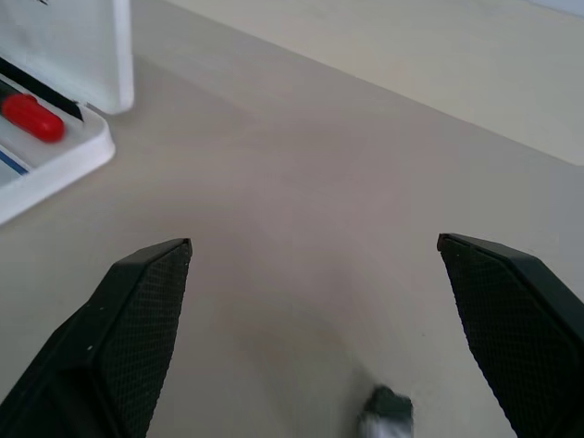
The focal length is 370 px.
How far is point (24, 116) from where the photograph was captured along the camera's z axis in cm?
19.8

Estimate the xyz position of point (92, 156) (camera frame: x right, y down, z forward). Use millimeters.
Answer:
(-108, -34, 194)

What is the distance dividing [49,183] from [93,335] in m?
0.158

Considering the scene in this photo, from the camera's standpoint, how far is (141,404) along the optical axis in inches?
2.67

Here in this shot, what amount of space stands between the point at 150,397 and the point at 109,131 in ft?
0.623

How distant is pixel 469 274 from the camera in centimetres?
8.6

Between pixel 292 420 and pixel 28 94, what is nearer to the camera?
pixel 292 420

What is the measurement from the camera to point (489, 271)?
0.078m

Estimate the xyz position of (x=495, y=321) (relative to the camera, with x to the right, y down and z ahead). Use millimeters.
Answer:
(42, 21, 75)

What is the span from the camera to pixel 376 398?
13.0cm

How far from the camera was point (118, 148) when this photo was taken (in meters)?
0.211

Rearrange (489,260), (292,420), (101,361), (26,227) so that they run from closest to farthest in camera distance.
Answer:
(101,361), (489,260), (292,420), (26,227)

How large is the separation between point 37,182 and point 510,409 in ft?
0.679

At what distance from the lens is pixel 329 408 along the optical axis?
12.8 cm

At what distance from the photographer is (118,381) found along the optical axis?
6.0 cm

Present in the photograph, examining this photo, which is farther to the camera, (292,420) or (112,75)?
(112,75)

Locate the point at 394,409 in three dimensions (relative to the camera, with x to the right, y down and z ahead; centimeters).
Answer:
(3.5, 6.6, 12.5)

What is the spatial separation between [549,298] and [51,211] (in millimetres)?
198

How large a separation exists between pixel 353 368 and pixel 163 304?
0.271 feet

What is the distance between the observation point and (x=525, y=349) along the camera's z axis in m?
0.067

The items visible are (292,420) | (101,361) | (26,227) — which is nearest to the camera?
(101,361)

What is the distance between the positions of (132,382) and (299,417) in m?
0.077
